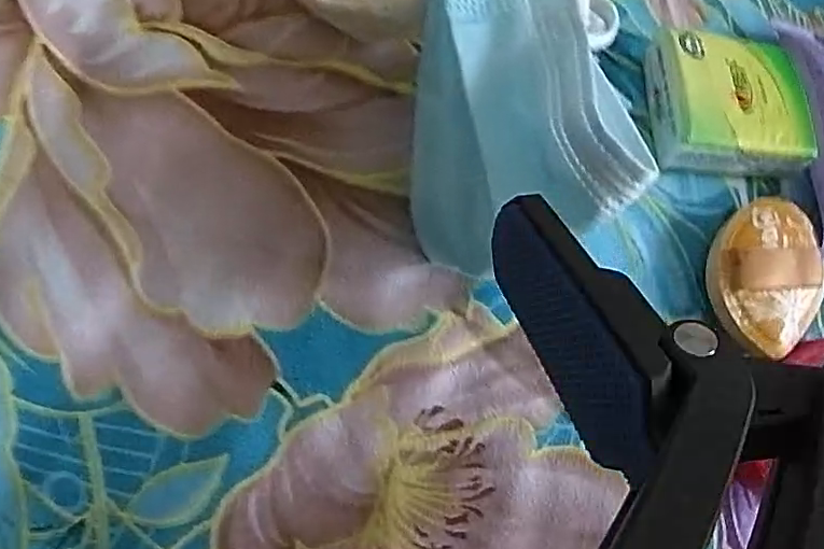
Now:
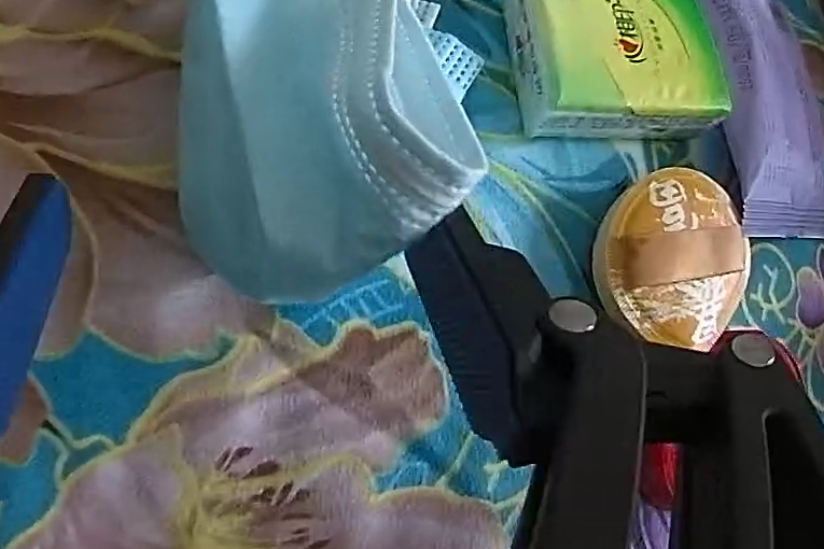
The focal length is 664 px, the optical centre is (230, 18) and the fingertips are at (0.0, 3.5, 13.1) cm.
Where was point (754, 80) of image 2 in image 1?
out of view
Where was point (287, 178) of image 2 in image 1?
[516, 180]
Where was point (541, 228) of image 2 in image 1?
[667, 241]
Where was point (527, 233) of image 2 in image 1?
[656, 244]
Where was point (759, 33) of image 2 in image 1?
out of view
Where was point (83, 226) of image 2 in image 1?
[318, 221]
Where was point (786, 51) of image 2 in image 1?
out of view
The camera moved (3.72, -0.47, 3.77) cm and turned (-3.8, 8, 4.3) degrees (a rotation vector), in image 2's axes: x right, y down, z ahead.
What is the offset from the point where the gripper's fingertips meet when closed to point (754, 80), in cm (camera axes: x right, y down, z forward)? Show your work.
Same point in image 1: out of view, so can't triangulate
Depth: about 15.3 cm
Right of the camera: about 15.7 cm
Down from the camera: about 1.8 cm
From the fingertips = (right, down, depth) - fingertips = (15.7, 1.8, 15.3) - (0.0, 3.5, 13.1) = (15.7, -1.7, 2.2) cm
Would the fingertips close on that exact spot? no
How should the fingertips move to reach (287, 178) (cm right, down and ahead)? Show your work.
Same point in image 1: (516, 180)
Lens distortion: too large to triangulate
Depth: about 11.3 cm
Right of the camera = (x - centre x) * depth / focal length = (287 - 230) * 11.3 / 664 = 1.0 cm
Down from the camera = (y - centre y) * depth / focal length = (178 - 18) * 11.3 / 664 = 2.7 cm
From the fingertips = (right, down, depth) - fingertips = (1.0, 2.7, 11.3) - (0.0, 3.5, 13.1) = (1.0, -0.8, -1.8) cm
Would the fingertips close on that exact spot? maybe
